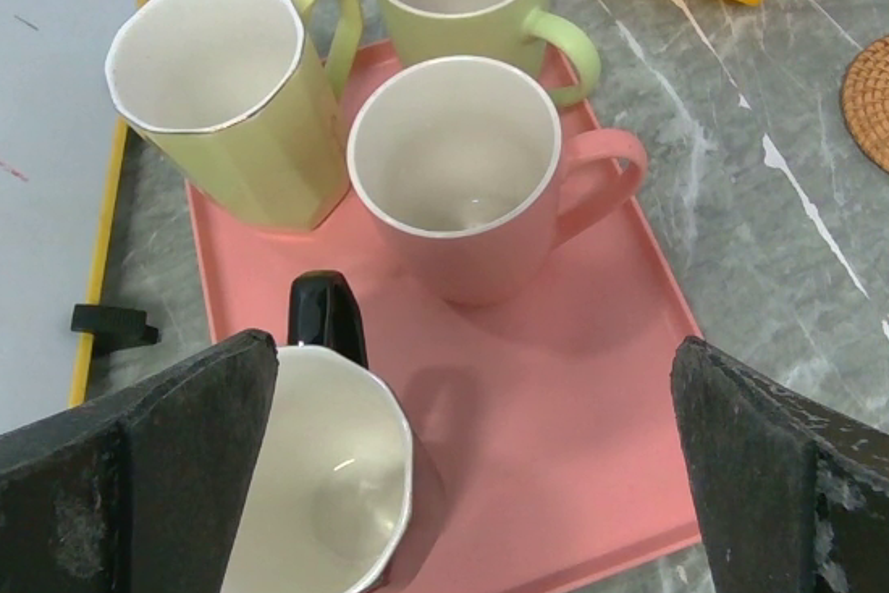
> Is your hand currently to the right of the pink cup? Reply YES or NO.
YES
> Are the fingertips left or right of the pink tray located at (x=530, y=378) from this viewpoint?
left
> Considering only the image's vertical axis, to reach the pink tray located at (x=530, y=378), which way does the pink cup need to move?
down
